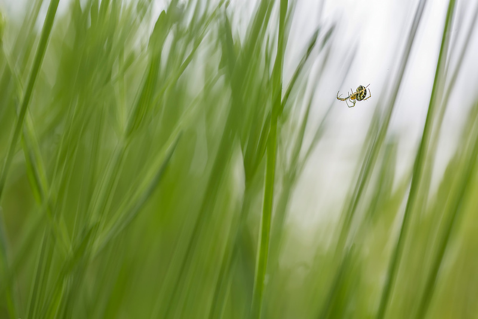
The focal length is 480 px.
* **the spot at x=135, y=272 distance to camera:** 75 mm
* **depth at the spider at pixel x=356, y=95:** 145 mm
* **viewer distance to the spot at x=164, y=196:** 81 mm
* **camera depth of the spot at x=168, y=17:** 72 mm
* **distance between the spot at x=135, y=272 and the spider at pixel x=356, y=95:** 94 mm
